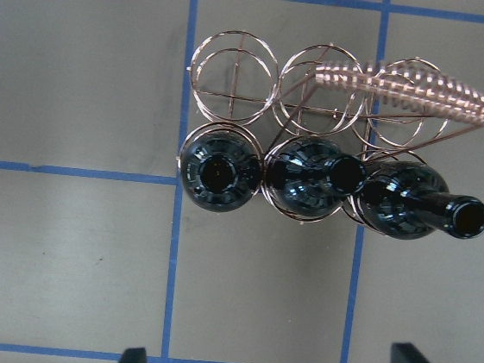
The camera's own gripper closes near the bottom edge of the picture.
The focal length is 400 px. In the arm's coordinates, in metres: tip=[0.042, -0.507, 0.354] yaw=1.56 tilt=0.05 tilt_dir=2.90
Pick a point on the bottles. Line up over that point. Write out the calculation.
Bottles: pixel (218, 172)
Where the gripper would land: (244, 239)
Offset right in the picture ≈ -0.022 m
Offset up in the picture ≈ 0.077 m
Picture right, in the arm's axes = (cos(yaw), sin(yaw)) = (cos(1.56), sin(1.56)) = (0.011, 1.000)
Picture up, in the arm's axes = (-sin(yaw), cos(yaw)) = (-1.000, 0.011)
Move = offset right · picture right + offset up · picture up = -0.022 · (0.011, 1.000) + 0.077 · (-1.000, 0.011) = (-0.077, -0.021) m
Target = tip + move = (0.042, -0.507) + (-0.077, -0.021) = (-0.035, -0.528) m
Distance to move = √((-0.077)² + (-0.021)²) = 0.080 m
Lined up before moving (within 0.02 m)? 0.080 ≥ 0.02, so no
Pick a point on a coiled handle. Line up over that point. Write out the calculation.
Coiled handle: pixel (408, 87)
Where the gripper would land: (244, 239)
Offset right in the picture ≈ 0.073 m
Offset up in the picture ≈ 0.114 m
Picture right, in the arm's axes = (cos(yaw), sin(yaw)) = (cos(1.56), sin(1.56)) = (0.011, 1.000)
Picture up, in the arm's axes = (-sin(yaw), cos(yaw)) = (-1.000, 0.011)
Move = offset right · picture right + offset up · picture up = 0.073 · (0.011, 1.000) + 0.114 · (-1.000, 0.011) = (-0.113, 0.074) m
Target = tip + move = (0.042, -0.507) + (-0.113, 0.074) = (-0.071, -0.433) m
Distance to move = √((-0.113)² + 0.074²) = 0.135 m
Lined up before moving (within 0.02 m)? 0.135 ≥ 0.02, so no
